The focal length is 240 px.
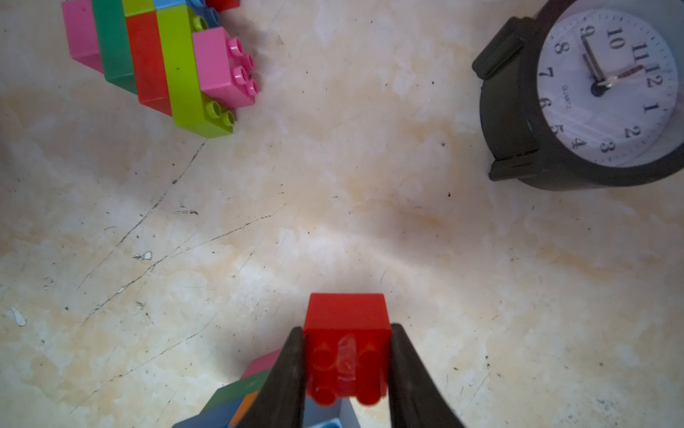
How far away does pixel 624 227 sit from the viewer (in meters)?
0.161

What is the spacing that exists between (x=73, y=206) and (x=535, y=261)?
13.39 inches

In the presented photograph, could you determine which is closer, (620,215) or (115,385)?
(620,215)

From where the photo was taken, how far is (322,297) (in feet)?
0.321

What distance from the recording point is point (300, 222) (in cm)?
17.3

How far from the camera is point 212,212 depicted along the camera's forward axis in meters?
0.177

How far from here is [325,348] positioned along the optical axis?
0.082m

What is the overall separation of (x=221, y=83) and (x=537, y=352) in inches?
10.38

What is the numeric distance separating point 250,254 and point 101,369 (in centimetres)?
14.6

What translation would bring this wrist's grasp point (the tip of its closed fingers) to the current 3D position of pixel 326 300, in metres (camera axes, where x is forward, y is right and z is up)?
(0.001, -0.007, 0.017)

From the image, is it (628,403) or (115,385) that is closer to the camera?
(628,403)

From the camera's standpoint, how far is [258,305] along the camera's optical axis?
177mm

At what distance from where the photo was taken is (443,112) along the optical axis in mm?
166

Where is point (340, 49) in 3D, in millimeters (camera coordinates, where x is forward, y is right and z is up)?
(168, -2, 105)

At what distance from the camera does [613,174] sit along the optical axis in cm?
12.2

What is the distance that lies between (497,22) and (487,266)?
15.5 cm

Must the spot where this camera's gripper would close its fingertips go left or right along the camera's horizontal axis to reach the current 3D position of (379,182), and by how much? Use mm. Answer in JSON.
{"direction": "right", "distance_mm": 25}

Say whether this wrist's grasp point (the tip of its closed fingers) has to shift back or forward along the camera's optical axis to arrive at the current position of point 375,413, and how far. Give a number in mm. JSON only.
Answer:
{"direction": "back", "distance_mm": 34}

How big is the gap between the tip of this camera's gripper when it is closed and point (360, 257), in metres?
0.080

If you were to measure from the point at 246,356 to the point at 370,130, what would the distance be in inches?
7.04

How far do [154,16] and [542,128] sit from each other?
0.227 meters

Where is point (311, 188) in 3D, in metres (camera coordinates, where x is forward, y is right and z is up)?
(0.172, -0.023, 0.015)

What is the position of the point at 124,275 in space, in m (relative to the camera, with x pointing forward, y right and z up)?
(0.182, -0.166, -0.046)

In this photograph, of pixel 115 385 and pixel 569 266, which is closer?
pixel 569 266

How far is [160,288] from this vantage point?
18.1 centimetres
